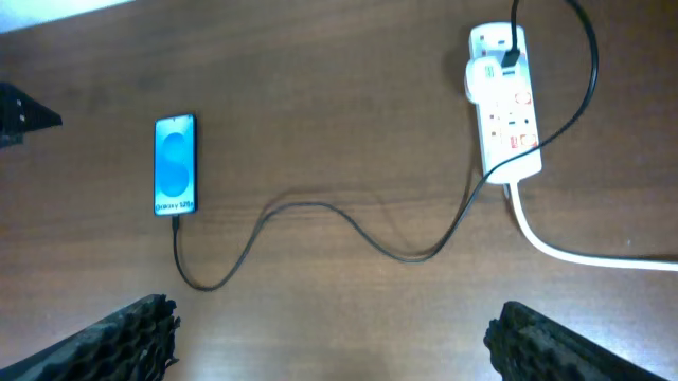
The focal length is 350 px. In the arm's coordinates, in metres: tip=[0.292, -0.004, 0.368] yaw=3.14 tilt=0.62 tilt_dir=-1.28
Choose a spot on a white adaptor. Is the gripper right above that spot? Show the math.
White adaptor: at (498, 86)
Spot straight below the gripper: (394, 260)
Error right in the image ≈ 0.129 m
Error up in the image ≈ 0.207 m
Image right, in the arm's axes = (cos(yaw), sin(yaw)) = (cos(3.14), sin(3.14)) = (-1.000, 0.002)
Image up, in the arm's axes = (-sin(yaw), cos(yaw)) = (-0.002, -1.000)
Move = error right × image right + error up × image up = 0.129 × (-1.000, 0.002) + 0.207 × (-0.002, -1.000) = (-0.129, -0.207) m
New position = tip + move = (0.292, -0.004) + (-0.129, -0.207) = (0.163, -0.211) m
Distance to move = √((-0.129)² + (-0.207)²) = 0.244 m
Lined up (within 0.02 m)? 0.244 ≥ 0.02, so no
